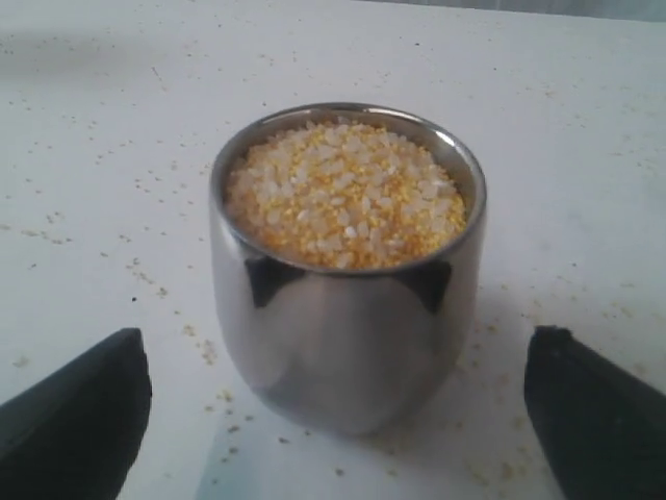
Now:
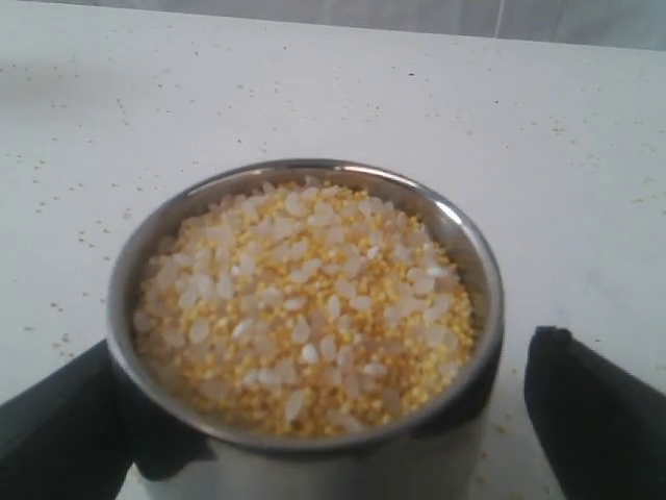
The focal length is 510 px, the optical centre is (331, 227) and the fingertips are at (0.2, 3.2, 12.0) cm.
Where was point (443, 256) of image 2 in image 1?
[444, 174]
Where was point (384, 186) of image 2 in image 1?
[399, 124]
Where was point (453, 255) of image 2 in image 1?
[451, 174]
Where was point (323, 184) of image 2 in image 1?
[351, 123]
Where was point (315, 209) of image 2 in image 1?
[347, 140]
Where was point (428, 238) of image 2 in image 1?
[432, 161]
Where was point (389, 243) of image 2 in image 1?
[404, 163]
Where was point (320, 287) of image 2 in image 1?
[355, 191]
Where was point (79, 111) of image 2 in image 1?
[120, 78]
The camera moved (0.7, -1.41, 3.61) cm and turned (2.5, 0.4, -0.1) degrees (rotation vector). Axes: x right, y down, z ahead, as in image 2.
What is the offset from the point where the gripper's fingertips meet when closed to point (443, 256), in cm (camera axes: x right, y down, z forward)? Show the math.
Match in image 1: (444, 174)
Lens distortion: small
Without the rotation = (444, 174) rotated by (-2.5, -0.4, 0.1) degrees = (440, 197)
Shift in y = 197 - 256 = -59 px
Pixels from centre = 197 - 227 = -30 px
Depth = (focal length * move down - pixels from centre * move ahead) / shift = (510 * (-1.41) - (-30) * 3.61) / (-59) = (-719.1 - (-108.3)) / (-59) = -610.8 / (-59) = 10.4 cm
Right of the camera = (x - centre x) * depth / focal length = (443 - 331) * 10.4 / 510 = 2.3 cm
Down from the camera = (y - centre y) * depth / focal length = (256 - 227) * 10.4 / 510 = 0.6 cm
From the fingertips = (right, down, depth) - fingertips = (2.3, 0.6, 10.4) - (0.2, 3.2, 12.0) = (2.1, -2.6, -1.6) cm
If I closed now, would that point be between the fingertips? no
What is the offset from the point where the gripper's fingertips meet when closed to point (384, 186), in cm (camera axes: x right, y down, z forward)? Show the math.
Match in image 1: (399, 124)
Lens distortion: small
Without the rotation = (399, 124) rotated by (-2.5, -0.4, 0.1) degrees = (395, 147)
Shift in y = 147 - 186 = -39 px
Pixels from centre = 147 - 227 = -80 px
Depth = (focal length * move down - pixels from centre * move ahead) / shift = (510 * (-1.41) - (-80) * 3.61) / (-39) = (-719.1 - (-288.8)) / (-39) = -430.3 / (-39) = 11.0 cm
Right of the camera = (x - centre x) * depth / focal length = (384 - 331) * 11.0 / 510 = 1.1 cm
Down from the camera = (y - centre y) * depth / focal length = (186 - 227) * 11.0 / 510 = -0.9 cm
From the fingertips = (right, down, depth) - fingertips = (1.1, -0.9, 11.0) - (0.2, 3.2, 12.0) = (0.9, -4.1, -1.0) cm
If I closed now, would that point be between the fingertips? no
